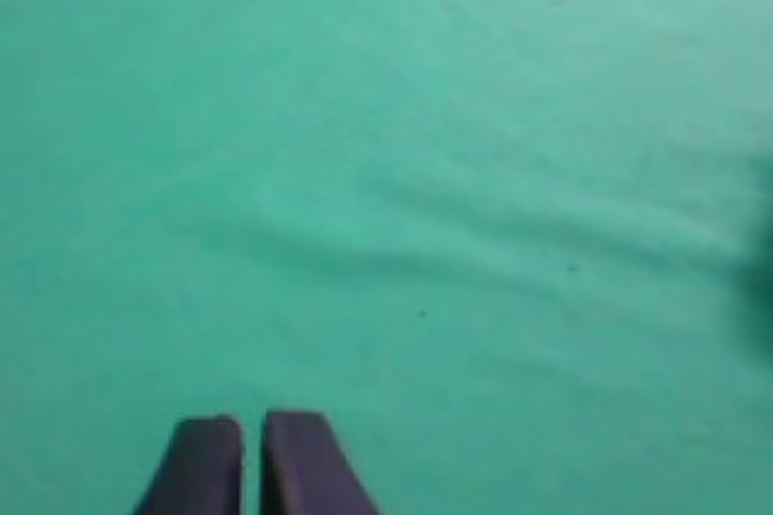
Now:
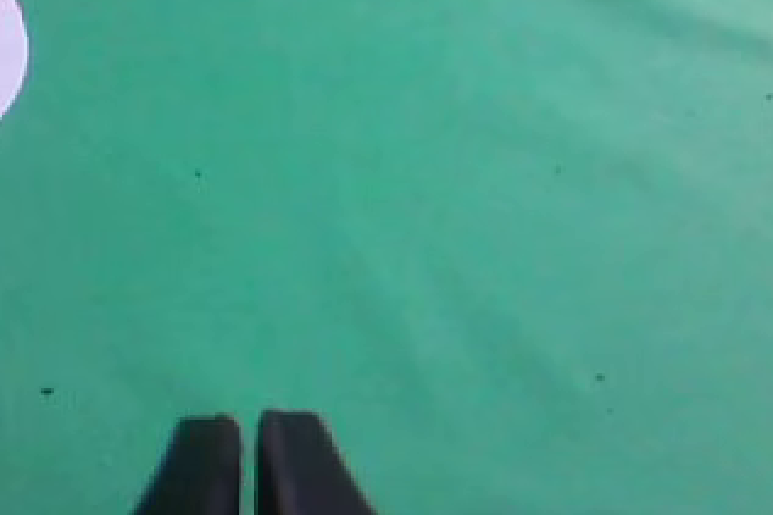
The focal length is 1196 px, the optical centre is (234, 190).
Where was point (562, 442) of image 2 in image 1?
out of view
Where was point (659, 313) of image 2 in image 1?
out of view
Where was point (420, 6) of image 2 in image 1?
[133, 310]
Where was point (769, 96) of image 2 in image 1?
[424, 313]
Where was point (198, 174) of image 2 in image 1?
out of view
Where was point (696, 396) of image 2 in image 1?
out of view
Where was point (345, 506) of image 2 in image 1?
on the gripper
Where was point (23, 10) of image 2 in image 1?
out of view
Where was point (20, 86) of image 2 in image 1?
out of view
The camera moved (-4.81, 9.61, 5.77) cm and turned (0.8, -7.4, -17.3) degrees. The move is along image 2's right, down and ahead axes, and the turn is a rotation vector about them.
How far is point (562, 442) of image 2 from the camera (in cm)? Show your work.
Match in image 1: out of view, so can't triangulate
Depth by eye ≈ 24.7 cm
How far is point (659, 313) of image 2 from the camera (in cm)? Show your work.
Match in image 1: out of view, so can't triangulate
Depth by eye ≈ 27.2 cm
